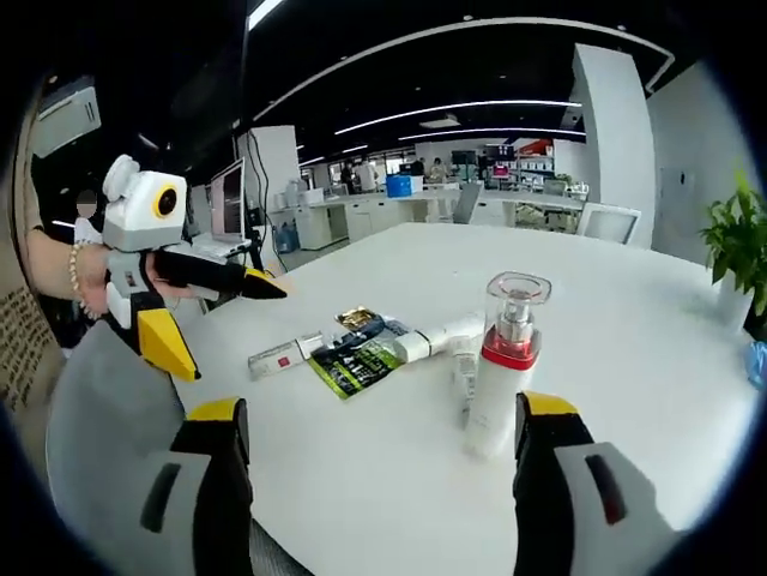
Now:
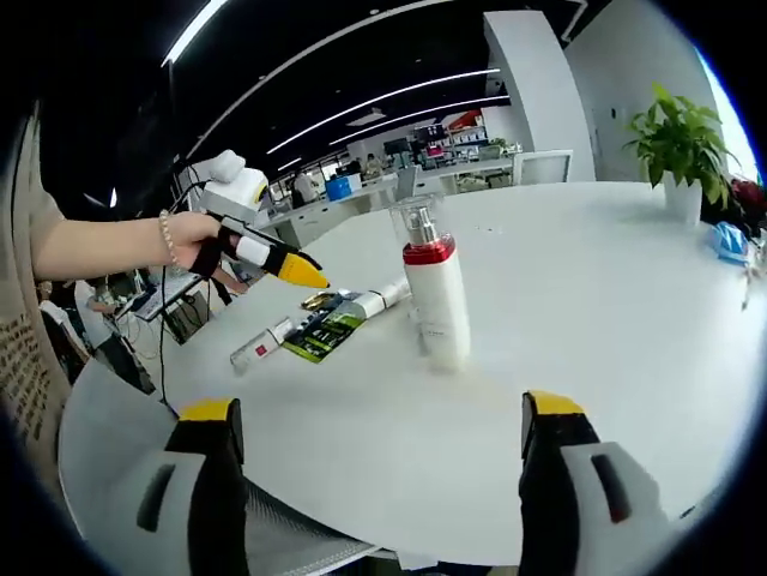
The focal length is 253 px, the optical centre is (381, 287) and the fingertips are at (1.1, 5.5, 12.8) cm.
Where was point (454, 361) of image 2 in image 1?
[489, 450]
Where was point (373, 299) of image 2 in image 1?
[419, 344]
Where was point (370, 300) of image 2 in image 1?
[416, 345]
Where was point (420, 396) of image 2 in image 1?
[443, 477]
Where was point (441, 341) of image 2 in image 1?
[485, 432]
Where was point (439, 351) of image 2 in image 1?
[477, 435]
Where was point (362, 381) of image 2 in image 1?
[387, 438]
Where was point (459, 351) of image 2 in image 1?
[499, 446]
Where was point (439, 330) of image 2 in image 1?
[488, 425]
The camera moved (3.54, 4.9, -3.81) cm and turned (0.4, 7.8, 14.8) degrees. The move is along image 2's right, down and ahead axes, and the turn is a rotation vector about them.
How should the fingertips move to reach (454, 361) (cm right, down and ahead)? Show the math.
Same point in image 1: (489, 450)
Lens distortion: too large to triangulate
Depth ≈ 22.7 cm
Right of the camera ≈ 7.0 cm
Down from the camera ≈ 7.1 cm
Offset = (right, down, depth) − fingertips = (7.0, 7.1, 22.7) − (1.1, 5.5, 12.8) = (5.9, 1.6, 9.9) cm
Between the fingers? no
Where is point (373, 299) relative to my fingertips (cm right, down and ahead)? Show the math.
Same point in image 1: (419, 344)
Lens distortion: small
Corrected for the turn = (419, 344) rotated by (-0.4, -7.8, -14.8) degrees = (398, 338)
Disparity in y = 338 − 299 = 39 px
Pixels from centre = 338 − 287 = 51 px
Depth = (focal length × move down − pixels from centre × move ahead) ÷ disparity = (253 × 4.9 − 51 × (-3.81)) ÷ 39 = (1239.7 − (-194.31)) ÷ 39 = 1434.01 ÷ 39 = 36.8 cm
Right of the camera = (x − centre x) × depth ÷ focal length = (373 − 381) × 36.8 ÷ 253 = -1.2 cm
Down from the camera = (y − centre y) × depth ÷ focal length = (299 − 287) × 36.8 ÷ 253 = 1.7 cm
Offset = (right, down, depth) − fingertips = (-1.2, 1.7, 36.8) − (1.1, 5.5, 12.8) = (-2.3, -3.8, 24.0) cm
Between the fingers? no
